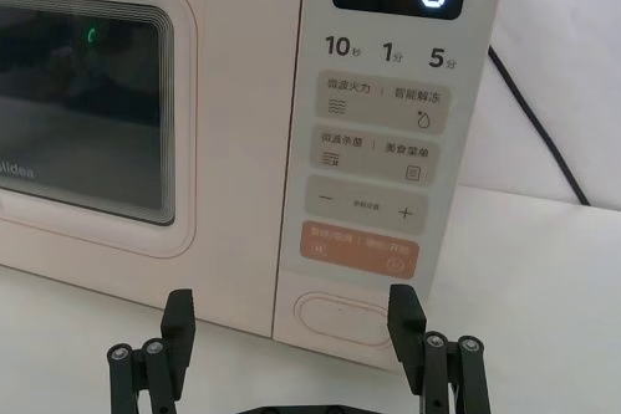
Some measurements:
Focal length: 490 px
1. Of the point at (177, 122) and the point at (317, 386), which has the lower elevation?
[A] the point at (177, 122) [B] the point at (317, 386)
B
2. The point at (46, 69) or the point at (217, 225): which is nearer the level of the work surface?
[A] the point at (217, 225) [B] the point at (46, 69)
A
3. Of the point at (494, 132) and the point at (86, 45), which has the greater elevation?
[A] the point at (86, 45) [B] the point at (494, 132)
A
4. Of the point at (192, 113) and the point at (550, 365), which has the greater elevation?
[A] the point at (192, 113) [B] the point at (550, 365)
A
